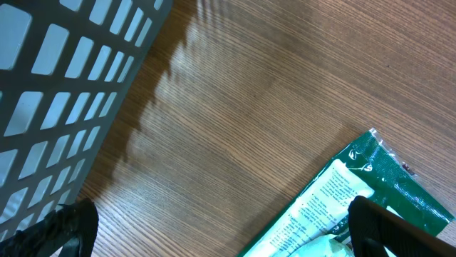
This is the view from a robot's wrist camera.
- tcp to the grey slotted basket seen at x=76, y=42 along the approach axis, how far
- around 78 mm
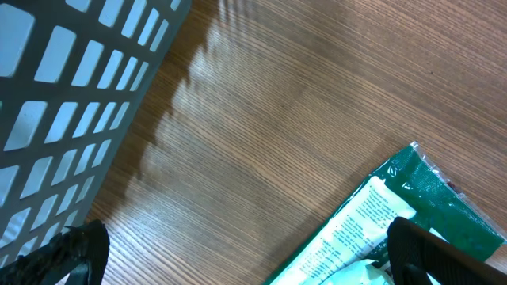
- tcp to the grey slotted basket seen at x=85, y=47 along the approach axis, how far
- around 78 mm
